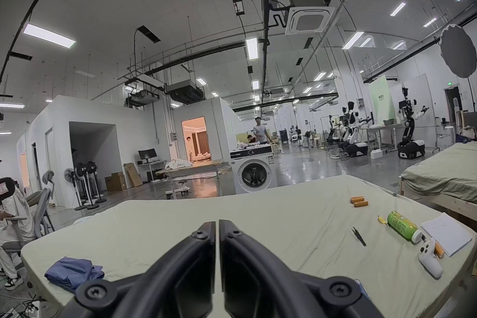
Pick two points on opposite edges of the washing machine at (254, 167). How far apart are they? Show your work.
Actual size ≈ 56.7 cm
Edge pixels: (233, 171), (273, 165)
Apparent size = √((273 - 233)² + (171 - 165)²) = 40 px
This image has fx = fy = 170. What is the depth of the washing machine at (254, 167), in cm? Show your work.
Distance from the camera = focal length · actual size / apparent size = 170 · 56.7 / 40 = 241.0 cm
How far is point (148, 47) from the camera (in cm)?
570.1
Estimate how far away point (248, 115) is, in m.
8.63
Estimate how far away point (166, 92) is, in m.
6.25
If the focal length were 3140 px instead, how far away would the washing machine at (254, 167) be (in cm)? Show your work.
Distance from the camera = focal length · actual size / apparent size = 3140 · 56.7 / 40 = 4450.9 cm
